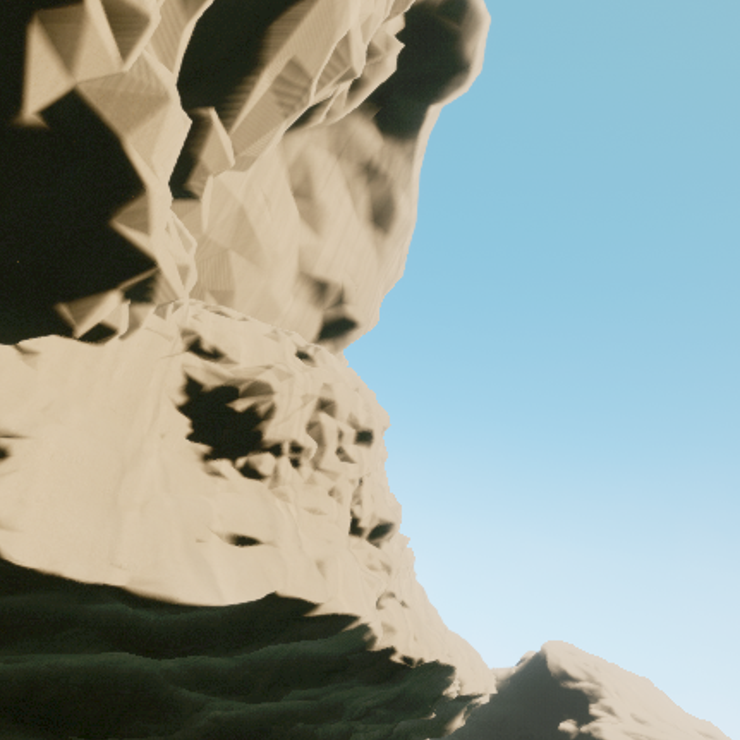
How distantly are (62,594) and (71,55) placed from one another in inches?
333

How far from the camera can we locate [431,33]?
2461cm

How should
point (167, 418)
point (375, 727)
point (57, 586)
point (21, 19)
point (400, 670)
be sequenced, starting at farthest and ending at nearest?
point (375, 727) > point (400, 670) > point (167, 418) > point (21, 19) > point (57, 586)

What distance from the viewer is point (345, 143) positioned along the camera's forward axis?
81.7ft

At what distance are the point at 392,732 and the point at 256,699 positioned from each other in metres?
16.3

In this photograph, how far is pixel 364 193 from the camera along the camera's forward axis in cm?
2731

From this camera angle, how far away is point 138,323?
12074 millimetres

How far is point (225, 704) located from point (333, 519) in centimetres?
860

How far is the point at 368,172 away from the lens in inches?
1064

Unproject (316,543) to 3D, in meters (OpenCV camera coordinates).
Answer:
(-1.11, 3.53, 10.77)

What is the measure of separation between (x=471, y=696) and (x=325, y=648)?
1466 cm

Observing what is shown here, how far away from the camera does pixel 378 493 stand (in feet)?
50.2

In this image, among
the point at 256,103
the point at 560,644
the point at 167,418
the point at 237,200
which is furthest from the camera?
the point at 560,644

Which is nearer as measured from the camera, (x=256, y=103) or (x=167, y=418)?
(x=167, y=418)

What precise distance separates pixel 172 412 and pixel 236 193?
9.44 metres

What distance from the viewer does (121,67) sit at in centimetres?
983

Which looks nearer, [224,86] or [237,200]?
[224,86]

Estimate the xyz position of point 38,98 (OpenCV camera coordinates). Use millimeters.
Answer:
(-5458, -4408, 8898)

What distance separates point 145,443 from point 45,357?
2.35m

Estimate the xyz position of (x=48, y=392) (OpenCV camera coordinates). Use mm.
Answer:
(-5433, 386, 8754)

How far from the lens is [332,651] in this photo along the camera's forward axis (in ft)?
44.1

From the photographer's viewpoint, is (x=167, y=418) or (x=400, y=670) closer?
(x=167, y=418)

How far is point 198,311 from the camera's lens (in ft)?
53.4
